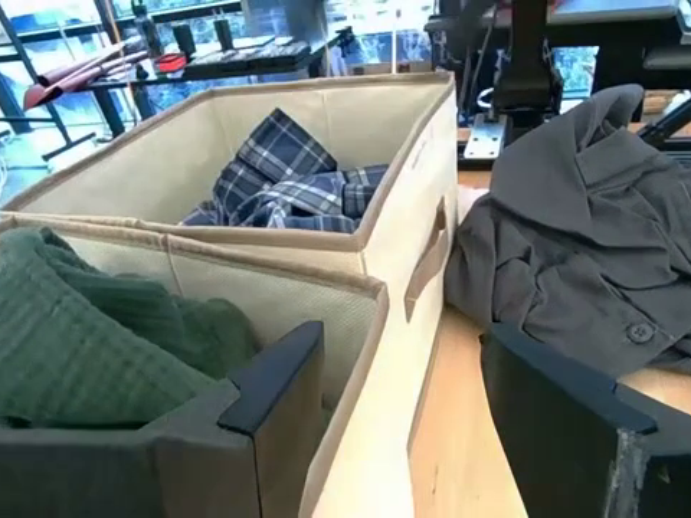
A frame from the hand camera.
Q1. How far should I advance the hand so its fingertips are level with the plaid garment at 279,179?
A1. 33 centimetres

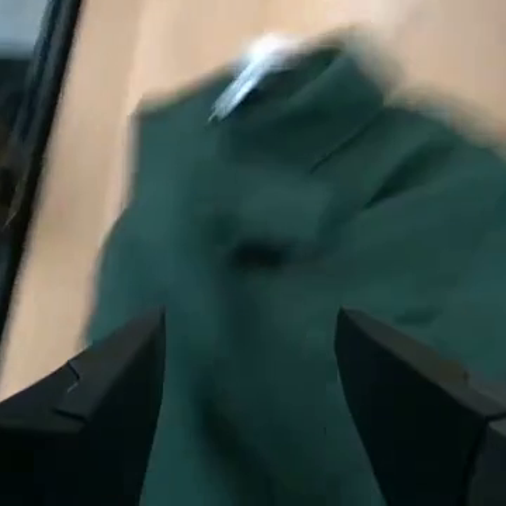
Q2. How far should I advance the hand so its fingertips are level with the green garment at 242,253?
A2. 13 centimetres

